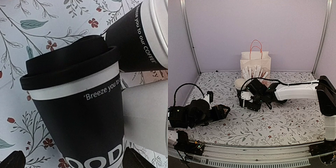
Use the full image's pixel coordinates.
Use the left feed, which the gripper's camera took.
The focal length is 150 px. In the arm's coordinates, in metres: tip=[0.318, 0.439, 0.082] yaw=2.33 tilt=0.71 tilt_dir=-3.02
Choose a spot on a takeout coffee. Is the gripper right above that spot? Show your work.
Takeout coffee: pixel (78, 110)
Going straight down, the gripper lands at: (59, 148)
Gap right in the picture ~ 0.004 m
Gap up in the picture ~ 0.035 m
Picture right, in the arm's axes = (cos(yaw), sin(yaw)) = (cos(2.33), sin(2.33)) = (-0.688, 0.725)
Picture up, in the arm's axes = (-sin(yaw), cos(yaw)) = (-0.725, -0.688)
Move = gap right * picture right + gap up * picture up = 0.004 * (-0.688, 0.725) + 0.035 * (-0.725, -0.688) = (-0.028, -0.021) m
Target = tip + move = (0.318, 0.439) + (-0.028, -0.021) = (0.290, 0.418) m
Distance to move = sqrt((-0.028)**2 + (-0.021)**2) = 0.035 m
Lined up (within 0.02 m)? 0.035 >= 0.02, so no
